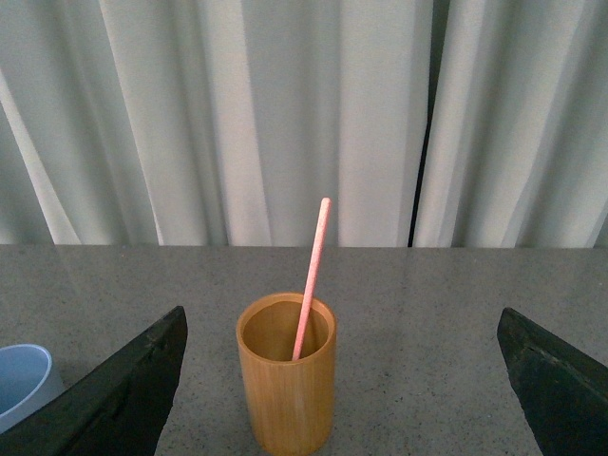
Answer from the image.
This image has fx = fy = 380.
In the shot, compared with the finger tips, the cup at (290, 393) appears lower.
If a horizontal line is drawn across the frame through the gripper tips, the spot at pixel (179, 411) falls below it.
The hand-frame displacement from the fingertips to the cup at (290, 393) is 0.8 inches to the left, 7.1 inches down and 4.4 inches forward.
